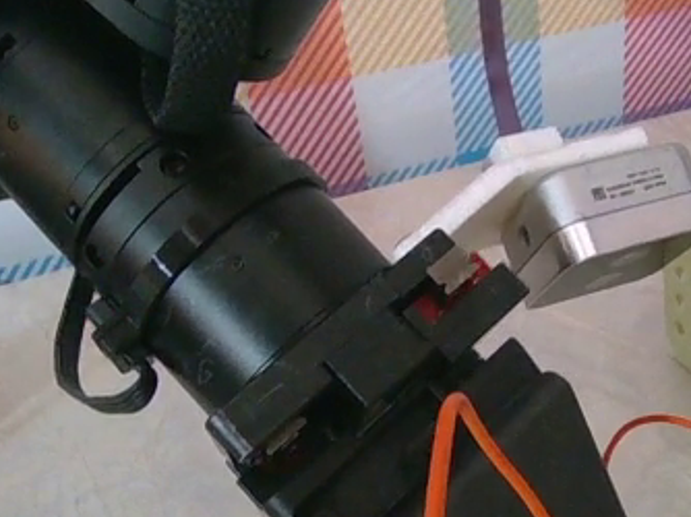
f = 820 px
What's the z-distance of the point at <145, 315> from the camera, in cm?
17.4 centimeters.
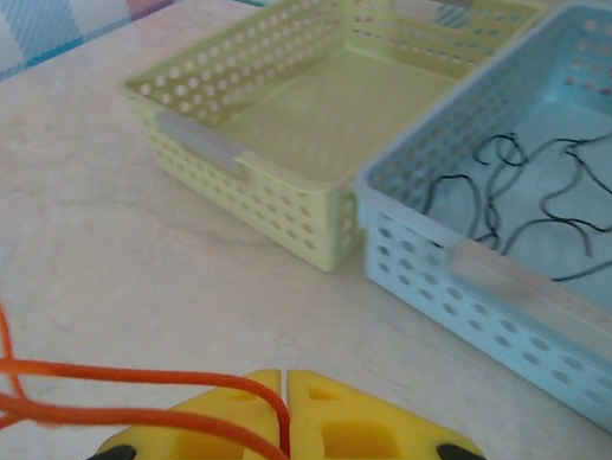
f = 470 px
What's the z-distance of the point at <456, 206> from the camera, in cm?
33.8 centimeters.
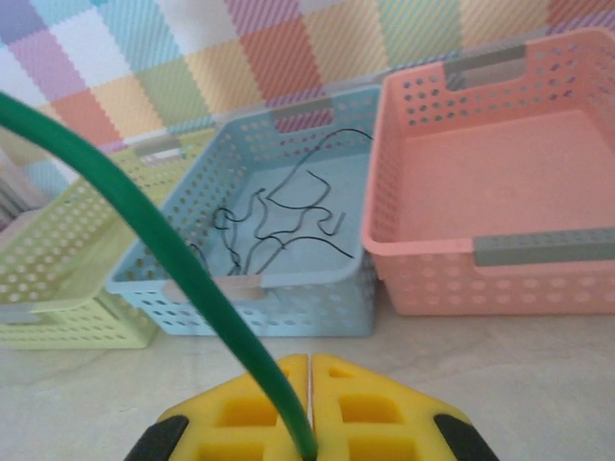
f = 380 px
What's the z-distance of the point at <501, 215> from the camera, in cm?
32.7 centimeters.
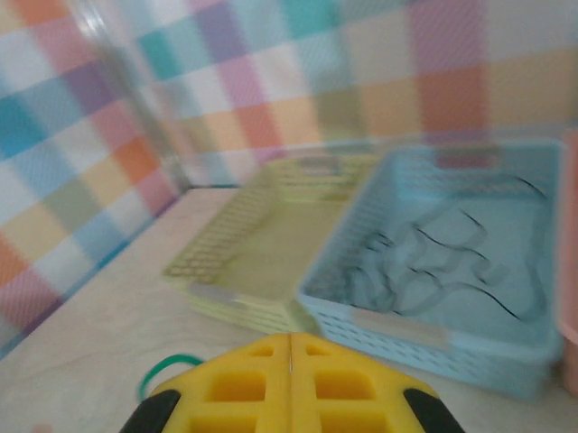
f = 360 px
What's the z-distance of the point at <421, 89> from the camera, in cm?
50.1 centimeters.
